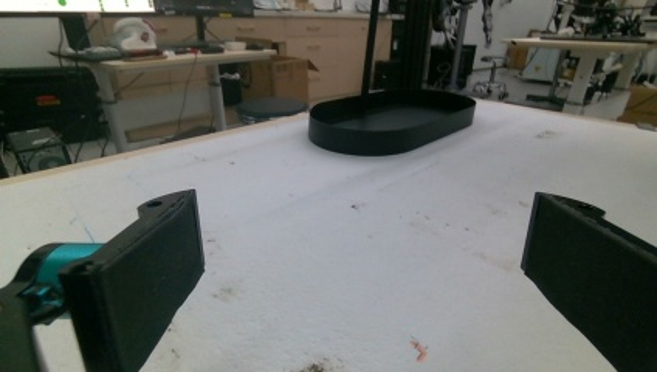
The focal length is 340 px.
Prompt: Tell me the distance between the camera and the spot at (191,78). Reply in plain English.
Response: The photo places the spot at (191,78) at a depth of 1898 millimetres.

Prompt: How far is the spot at (553,256) to the spot at (323,200)? Reply in plain English.
Response: The Euclidean distance from the spot at (553,256) to the spot at (323,200) measures 215 millimetres.

Prompt: What's the depth to the spot at (601,253)? Reply in plain English.
Response: In this image, the depth of the spot at (601,253) is roughly 69 millimetres.

Prompt: Which is closer to where the photo was taken from, the spot at (553,256) or the spot at (76,47)? Reply in plain English.
Response: The nearer to the camera, of the spot at (553,256) and the spot at (76,47), is the spot at (553,256).

Prompt: Could you figure out which of the spot at (323,200) and the spot at (144,50) is farther away? Reply in plain English.
Response: From the camera's viewpoint, the farther of the spot at (323,200) and the spot at (144,50) is the spot at (144,50).

Prompt: Less than 200 millimetres between the lens and the spot at (211,191)? Return a boolean.
Response: false

